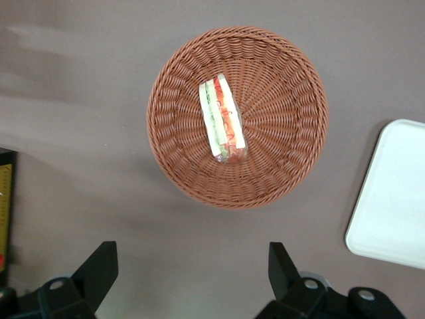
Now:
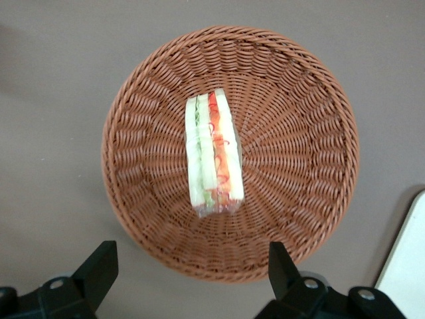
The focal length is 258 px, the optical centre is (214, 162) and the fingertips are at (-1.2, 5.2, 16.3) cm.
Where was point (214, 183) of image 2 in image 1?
[225, 140]
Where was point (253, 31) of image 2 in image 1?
[238, 28]
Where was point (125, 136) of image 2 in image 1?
[161, 119]
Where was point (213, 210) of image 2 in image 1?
[227, 157]
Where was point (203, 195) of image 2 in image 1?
[219, 148]
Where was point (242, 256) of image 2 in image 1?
[254, 190]
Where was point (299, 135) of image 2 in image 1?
[284, 98]
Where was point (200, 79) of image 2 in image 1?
[206, 68]
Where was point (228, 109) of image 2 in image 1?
[228, 89]
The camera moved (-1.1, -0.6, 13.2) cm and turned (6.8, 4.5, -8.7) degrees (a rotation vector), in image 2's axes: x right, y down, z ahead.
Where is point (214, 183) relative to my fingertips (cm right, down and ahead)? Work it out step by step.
In image 1: (225, 140)
Lens distortion: small
Without the rotation = (225, 140) rotated by (-6.8, -4.5, 8.7) degrees = (206, 171)
Shift in y = 171 - 183 = -12 px
Pixels from centre = 171 - 162 = 9 px
Depth = (focal length * move down - pixels from centre * move ahead) / shift = (258 * (-0.6) - 9 * 13.2) / (-12) = (-154.8 - 118.8) / (-12) = -273.6 / (-12) = 22.8 cm
Right of the camera = (x - centre x) * depth / focal length = (214 - 214) * 22.8 / 258 = 0.0 cm
Down from the camera = (y - centre y) * depth / focal length = (183 - 162) * 22.8 / 258 = 1.9 cm
From the fingertips = (right, down, depth) - fingertips = (0.0, 1.9, 22.8) - (-1.2, 5.2, 16.3) = (1.2, -3.3, 6.5) cm
Between the fingers? no
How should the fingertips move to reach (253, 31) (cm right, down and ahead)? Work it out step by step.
In image 1: (238, 28)
Lens distortion: small
Without the rotation = (238, 28) rotated by (-6.8, -4.5, 8.7) degrees = (234, 69)
Shift in y = 69 - 31 = 38 px
Pixels from centre = 69 - 162 = -93 px
Depth = (focal length * move down - pixels from centre * move ahead) / shift = (258 * (-0.6) - (-93) * 13.2) / 38 = (-154.8 - (-1227.6)) / 38 = 1072.8 / 38 = 28.2 cm
Right of the camera = (x - centre x) * depth / focal length = (253 - 214) * 28.2 / 258 = 4.3 cm
Down from the camera = (y - centre y) * depth / focal length = (31 - 162) * 28.2 / 258 = -14.3 cm
From the fingertips = (right, down, depth) - fingertips = (4.3, -14.3, 28.2) - (-1.2, 5.2, 16.3) = (5.5, -19.5, 11.9) cm
Between the fingers? no
